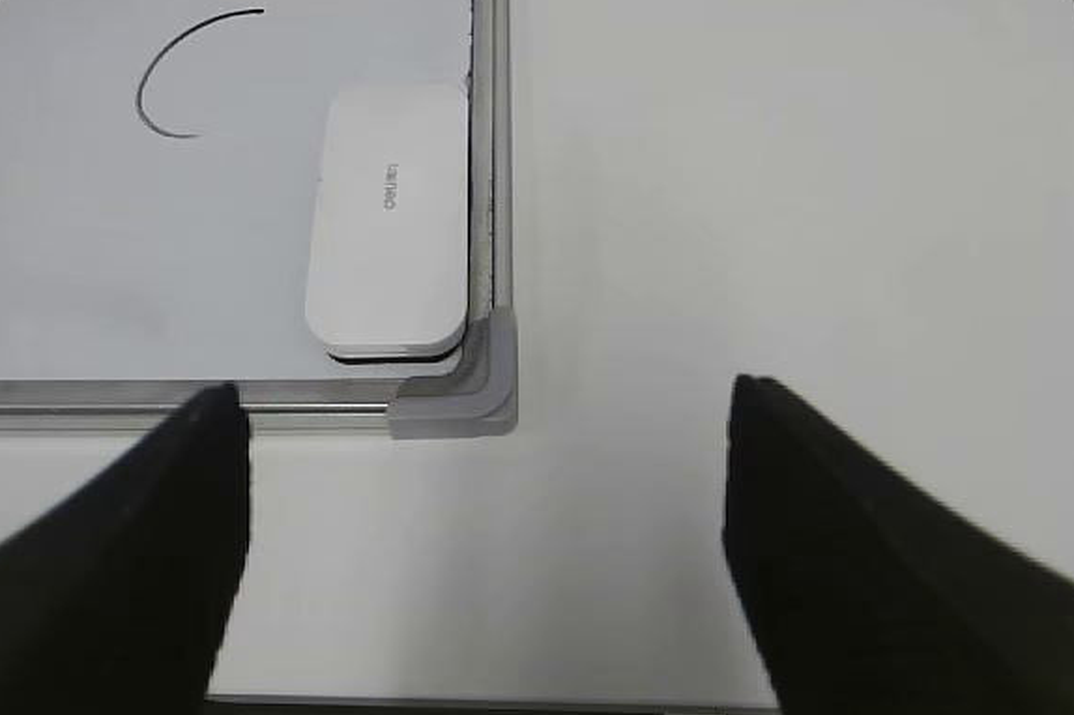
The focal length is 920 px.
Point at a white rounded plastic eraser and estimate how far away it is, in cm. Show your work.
Pixel: (386, 287)
Edge pixels: (314, 221), (466, 224)
Apparent size = sqrt((466 - 314)^2 + (224 - 221)^2) = 152 px
Physical size ≈ 5.9 cm
Depth = focal length * physical size / apparent size = 920 * 5.9 / 152 = 35.7 cm
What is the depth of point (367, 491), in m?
0.333
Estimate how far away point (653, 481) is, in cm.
33.1
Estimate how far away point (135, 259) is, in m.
0.385
